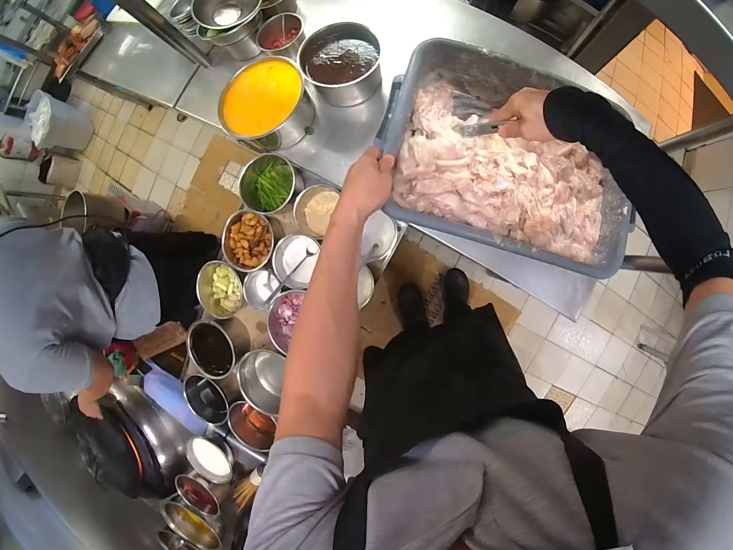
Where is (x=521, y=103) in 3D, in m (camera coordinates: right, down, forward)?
(0.204, -0.231, 0.350)

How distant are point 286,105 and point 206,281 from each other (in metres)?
0.501

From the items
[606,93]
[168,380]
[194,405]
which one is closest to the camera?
[606,93]

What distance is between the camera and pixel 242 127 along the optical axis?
1.831 ft

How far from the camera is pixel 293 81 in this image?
0.545 m

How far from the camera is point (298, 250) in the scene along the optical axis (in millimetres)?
735

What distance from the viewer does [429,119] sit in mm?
518

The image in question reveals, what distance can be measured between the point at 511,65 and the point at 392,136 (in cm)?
28.4

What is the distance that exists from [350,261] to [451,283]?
3.531ft

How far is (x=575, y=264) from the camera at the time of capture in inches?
18.96

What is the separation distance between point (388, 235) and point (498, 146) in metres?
0.312

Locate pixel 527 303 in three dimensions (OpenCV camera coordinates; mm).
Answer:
(764, 139, 1392)

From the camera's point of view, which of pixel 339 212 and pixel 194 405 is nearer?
pixel 339 212

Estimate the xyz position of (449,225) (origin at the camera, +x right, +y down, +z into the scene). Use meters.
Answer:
(0.132, -0.080, 0.496)

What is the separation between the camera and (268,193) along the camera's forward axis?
0.749 metres

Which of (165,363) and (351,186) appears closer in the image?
(351,186)

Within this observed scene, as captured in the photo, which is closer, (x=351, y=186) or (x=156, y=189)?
(x=351, y=186)

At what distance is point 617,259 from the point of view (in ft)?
1.533

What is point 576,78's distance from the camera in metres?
0.551

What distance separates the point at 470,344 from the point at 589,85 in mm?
718

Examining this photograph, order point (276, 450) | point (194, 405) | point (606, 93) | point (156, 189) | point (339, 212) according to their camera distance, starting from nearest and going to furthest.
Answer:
point (276, 450), point (339, 212), point (606, 93), point (194, 405), point (156, 189)

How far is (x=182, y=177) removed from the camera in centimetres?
157.4

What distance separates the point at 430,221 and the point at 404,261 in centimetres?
99.7
